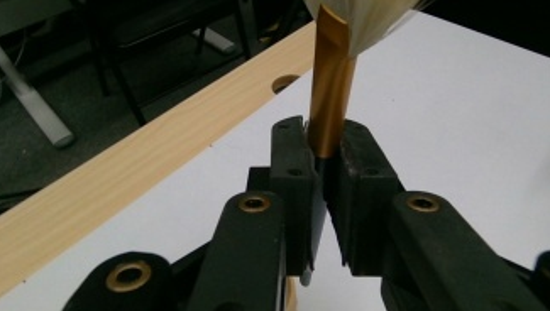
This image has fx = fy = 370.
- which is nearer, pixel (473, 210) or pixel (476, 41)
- pixel (473, 210)
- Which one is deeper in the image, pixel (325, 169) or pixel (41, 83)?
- pixel (41, 83)
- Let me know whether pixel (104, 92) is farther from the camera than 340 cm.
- no
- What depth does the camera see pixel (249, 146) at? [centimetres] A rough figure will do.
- 39 cm
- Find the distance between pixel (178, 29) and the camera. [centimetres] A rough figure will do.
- 104 cm
